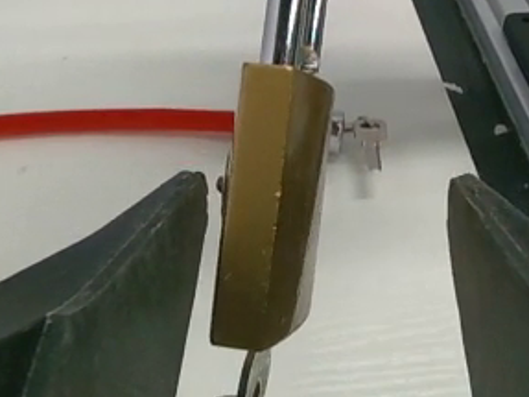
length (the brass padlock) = 4 centimetres
